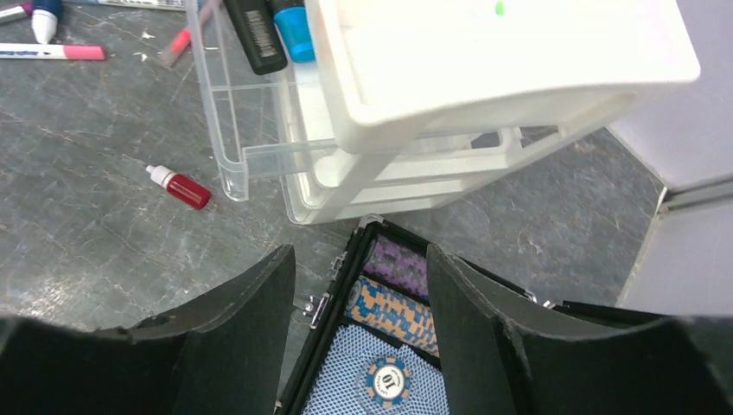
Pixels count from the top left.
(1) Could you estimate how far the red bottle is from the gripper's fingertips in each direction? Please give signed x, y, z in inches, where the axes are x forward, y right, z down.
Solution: 7.3, -6.7, -1.6
